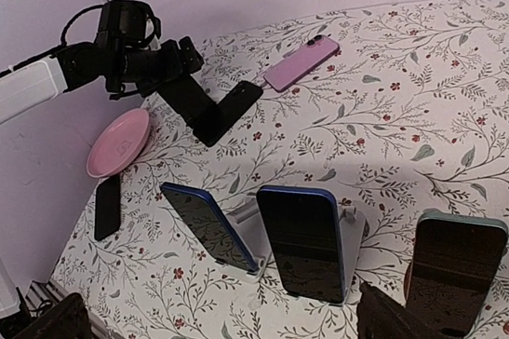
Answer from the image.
(1) How much does the wrist need to advance for the fingertips to be even with the white stand near <258, 239>, in cm? Round it.
Solution: The approach depth from the fingertips to the white stand near <258, 239> is about 25 centimetres.
(2) Which way is the white stand near <258, 239> from the gripper, left or right?
Solution: Relative to the gripper, the white stand near <258, 239> is on the right.
